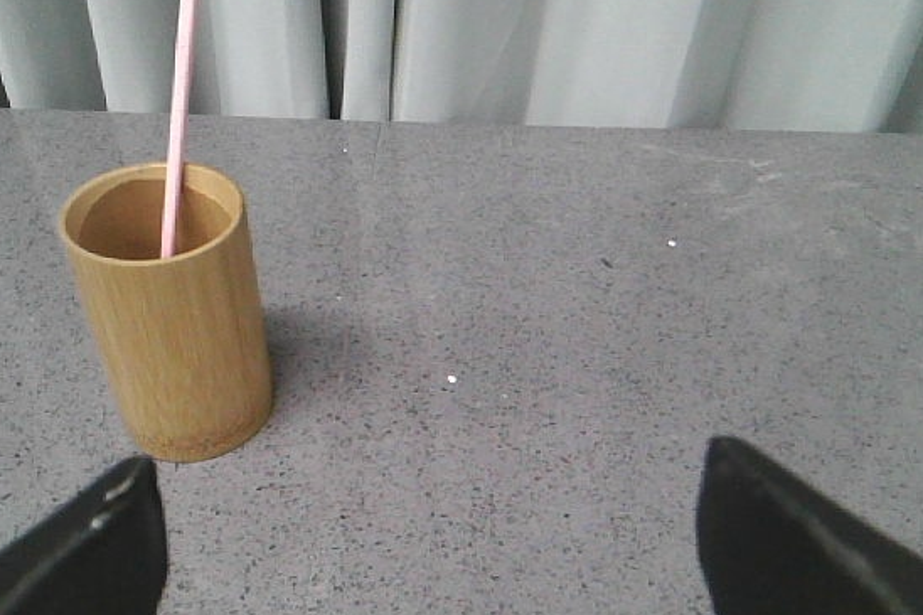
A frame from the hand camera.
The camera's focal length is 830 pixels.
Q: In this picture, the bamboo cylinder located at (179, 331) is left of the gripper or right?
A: Left.
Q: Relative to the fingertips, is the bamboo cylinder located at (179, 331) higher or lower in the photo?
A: Higher.
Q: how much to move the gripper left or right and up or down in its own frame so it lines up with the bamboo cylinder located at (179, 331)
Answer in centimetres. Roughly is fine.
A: Left: 11 centimeters / down: 8 centimeters.
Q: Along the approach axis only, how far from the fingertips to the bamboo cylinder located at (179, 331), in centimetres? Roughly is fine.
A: 23 centimeters.
